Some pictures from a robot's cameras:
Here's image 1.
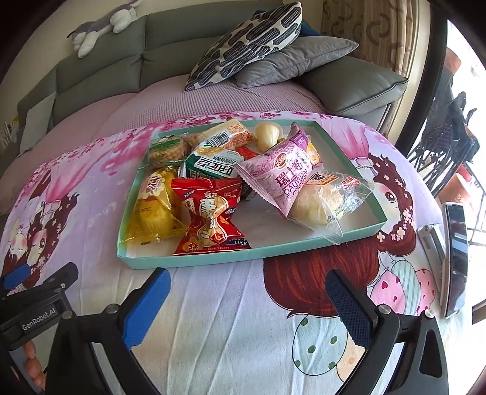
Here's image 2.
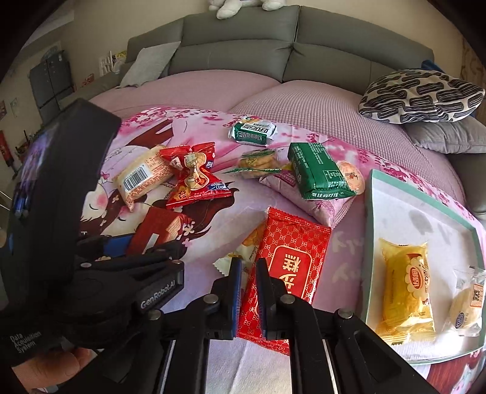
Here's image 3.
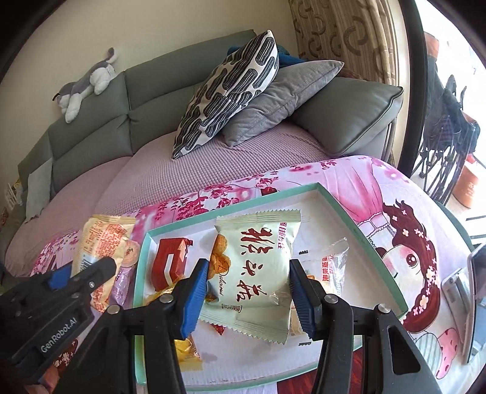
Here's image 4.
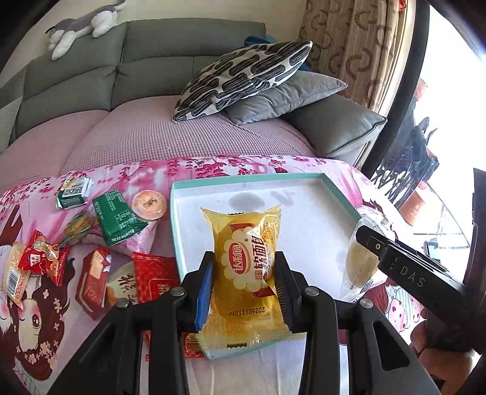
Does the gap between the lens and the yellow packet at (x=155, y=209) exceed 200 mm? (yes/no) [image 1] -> No
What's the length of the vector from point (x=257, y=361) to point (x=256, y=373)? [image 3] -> Straight line: 14 mm.
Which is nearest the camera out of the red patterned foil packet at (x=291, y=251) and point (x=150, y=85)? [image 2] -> The closer one is the red patterned foil packet at (x=291, y=251).
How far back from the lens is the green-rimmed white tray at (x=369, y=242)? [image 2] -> Somewhere near 156 mm.
